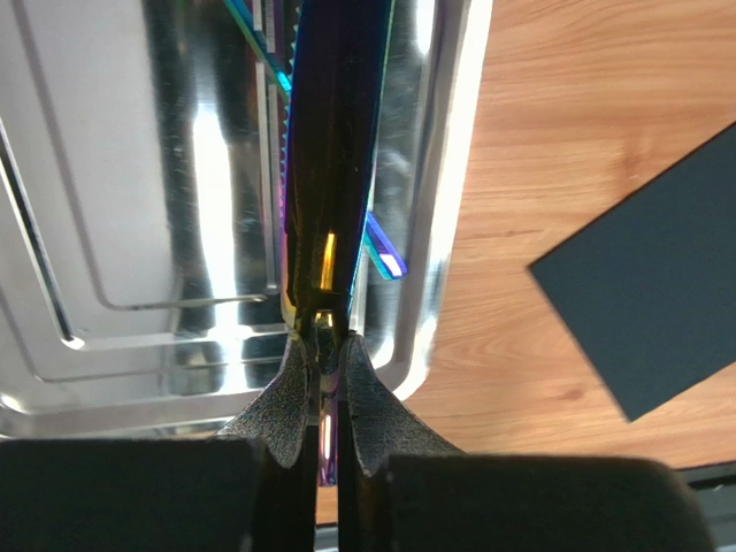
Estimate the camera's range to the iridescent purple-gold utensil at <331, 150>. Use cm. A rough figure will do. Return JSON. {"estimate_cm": 11}
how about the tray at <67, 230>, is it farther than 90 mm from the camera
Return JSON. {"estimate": true}
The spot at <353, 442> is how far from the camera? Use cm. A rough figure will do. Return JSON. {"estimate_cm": 7}
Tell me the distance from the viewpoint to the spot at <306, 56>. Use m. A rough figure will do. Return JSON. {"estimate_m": 0.10}
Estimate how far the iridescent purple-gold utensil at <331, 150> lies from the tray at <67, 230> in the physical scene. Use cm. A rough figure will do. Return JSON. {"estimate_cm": 16}
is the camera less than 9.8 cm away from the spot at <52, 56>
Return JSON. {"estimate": false}
